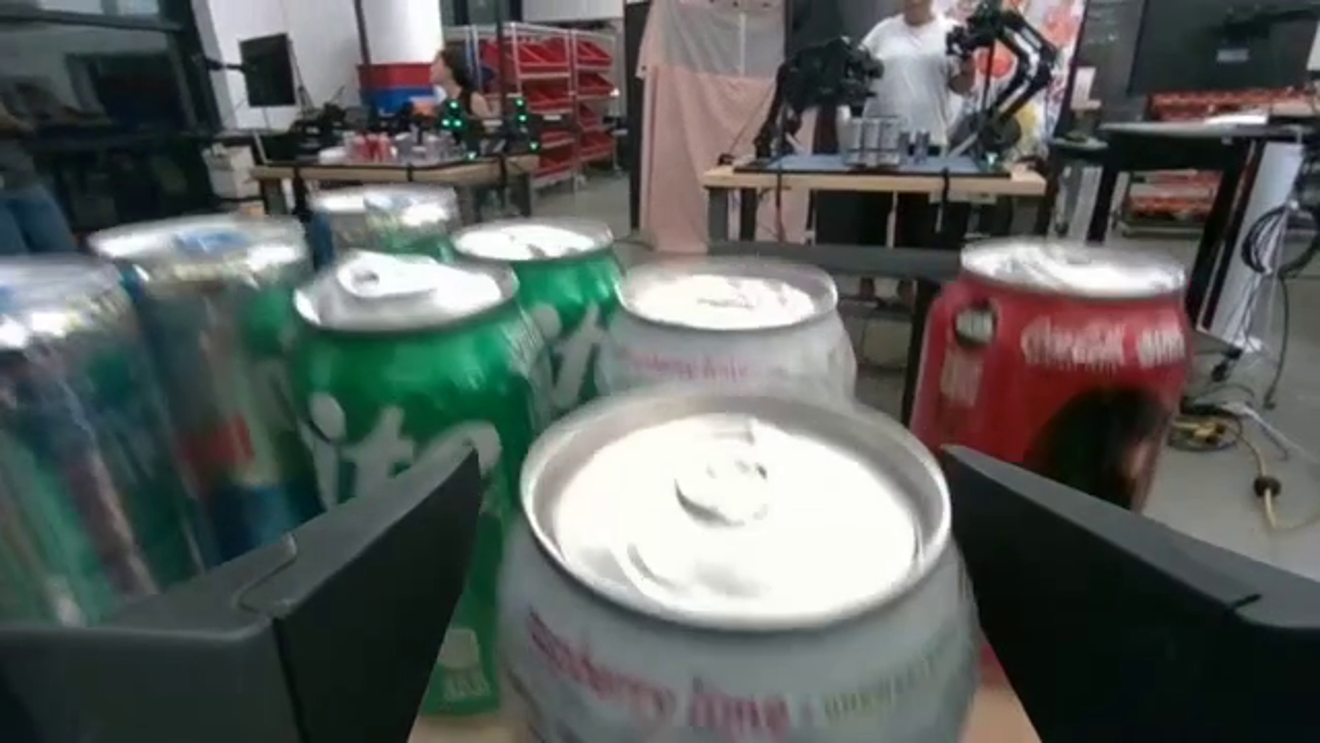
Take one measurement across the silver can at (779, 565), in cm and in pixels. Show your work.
Physical span ≈ 5.6 cm
Edge pixels: (506, 565), (960, 565)
Apparent span = 960 − 506 = 454 px
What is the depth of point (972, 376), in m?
0.177
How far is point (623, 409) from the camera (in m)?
0.104
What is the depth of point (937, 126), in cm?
284.9
